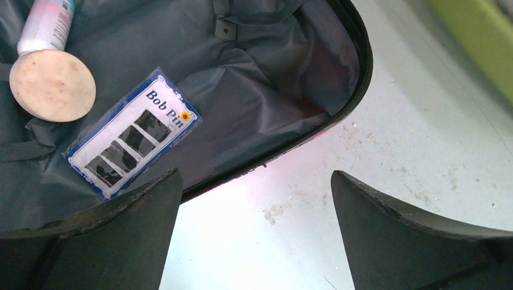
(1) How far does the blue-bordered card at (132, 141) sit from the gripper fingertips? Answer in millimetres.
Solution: Approximately 239 millimetres
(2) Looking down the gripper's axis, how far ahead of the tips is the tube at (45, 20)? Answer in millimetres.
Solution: Approximately 262 millimetres
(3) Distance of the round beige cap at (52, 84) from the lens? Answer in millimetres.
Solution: Approximately 316 millimetres
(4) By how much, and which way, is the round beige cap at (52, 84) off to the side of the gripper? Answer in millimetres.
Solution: 249 millimetres to the left
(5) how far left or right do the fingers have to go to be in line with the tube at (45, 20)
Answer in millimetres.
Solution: 277 millimetres to the left
